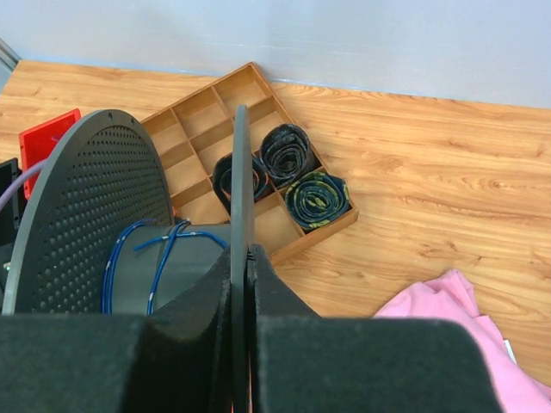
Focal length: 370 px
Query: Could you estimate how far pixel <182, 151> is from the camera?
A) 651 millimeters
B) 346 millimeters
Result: A
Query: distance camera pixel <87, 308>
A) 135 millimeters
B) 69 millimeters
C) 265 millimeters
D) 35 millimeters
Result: A
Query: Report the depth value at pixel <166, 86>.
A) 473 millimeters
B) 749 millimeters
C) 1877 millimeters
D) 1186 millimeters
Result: B
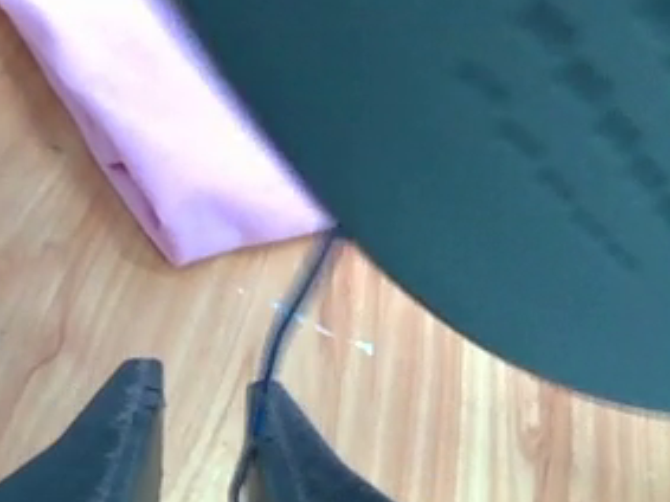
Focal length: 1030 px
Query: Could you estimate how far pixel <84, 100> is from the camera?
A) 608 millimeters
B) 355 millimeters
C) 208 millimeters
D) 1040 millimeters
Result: B
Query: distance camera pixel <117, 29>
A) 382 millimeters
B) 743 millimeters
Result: A
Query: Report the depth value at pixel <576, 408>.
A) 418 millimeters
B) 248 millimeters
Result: A
